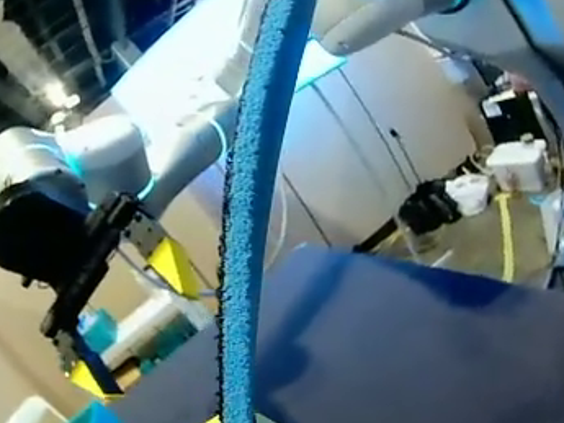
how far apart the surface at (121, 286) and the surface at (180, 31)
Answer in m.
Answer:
1.58 m
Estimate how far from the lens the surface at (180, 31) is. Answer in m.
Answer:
1.46 m
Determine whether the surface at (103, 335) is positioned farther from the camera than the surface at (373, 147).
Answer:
no
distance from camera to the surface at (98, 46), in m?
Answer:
4.80 m
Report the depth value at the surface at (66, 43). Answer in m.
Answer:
4.35 m
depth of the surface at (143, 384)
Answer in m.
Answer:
0.81 m
